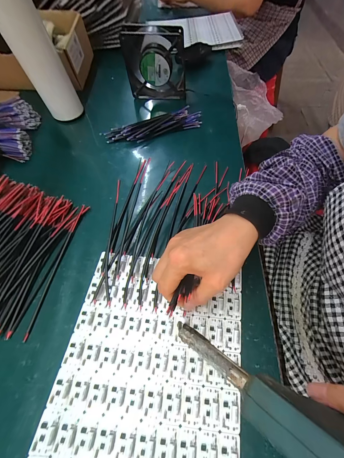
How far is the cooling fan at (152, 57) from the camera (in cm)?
46.5
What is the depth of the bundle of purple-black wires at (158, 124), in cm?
45.0
